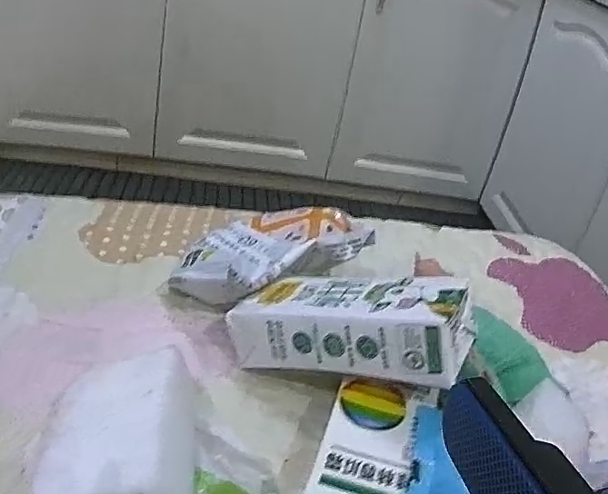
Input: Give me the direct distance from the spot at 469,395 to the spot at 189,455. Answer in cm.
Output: approx. 13.7 centimeters
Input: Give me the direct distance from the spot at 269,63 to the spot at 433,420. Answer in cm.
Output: approx. 116.4 centimeters
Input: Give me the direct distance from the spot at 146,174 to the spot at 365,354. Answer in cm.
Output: approx. 126.6 centimeters
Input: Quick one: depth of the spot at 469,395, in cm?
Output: approx. 10.6 centimeters
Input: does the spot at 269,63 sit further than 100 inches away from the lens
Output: no
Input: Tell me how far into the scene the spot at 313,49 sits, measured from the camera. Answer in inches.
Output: approx. 50.5 inches
